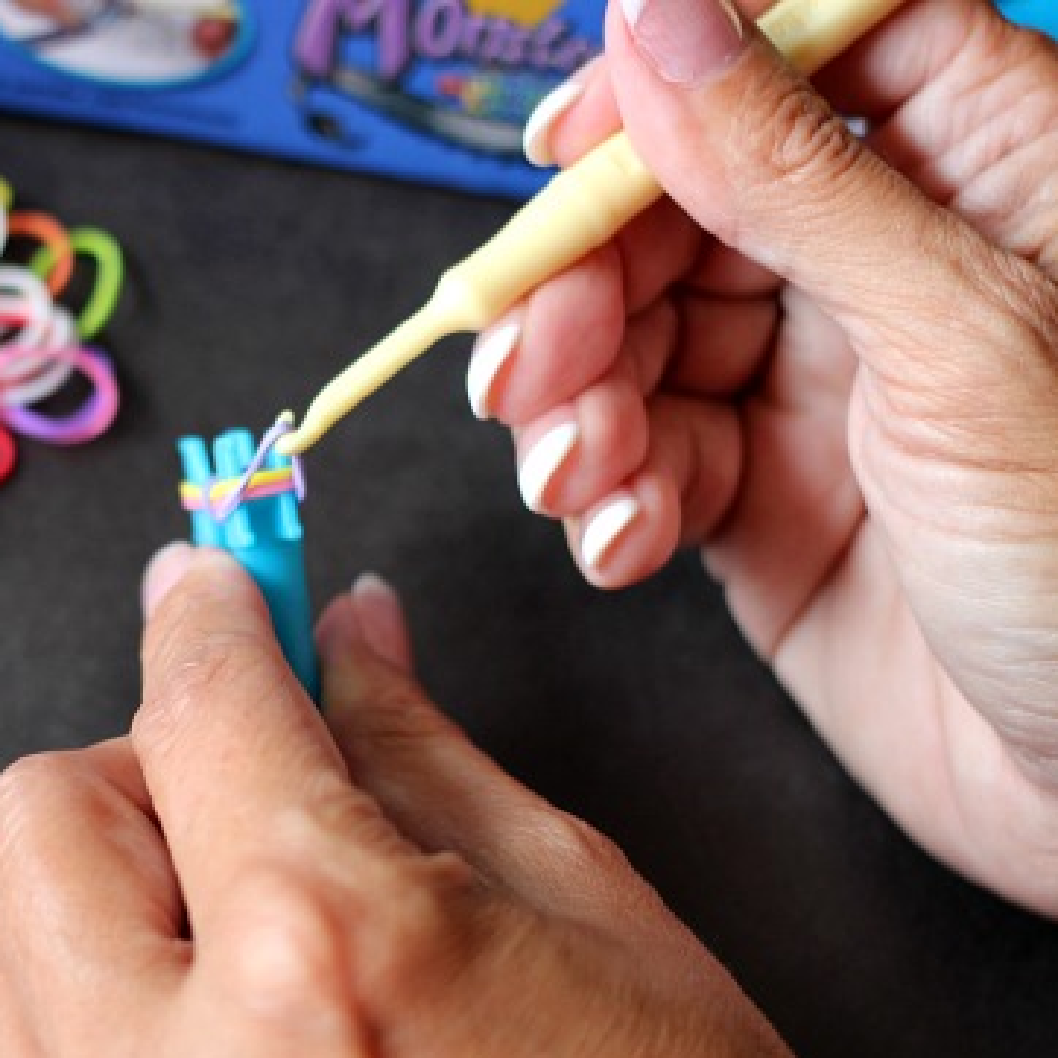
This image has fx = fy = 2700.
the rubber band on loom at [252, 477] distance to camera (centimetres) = 29.1
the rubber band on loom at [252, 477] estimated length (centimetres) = 1.5
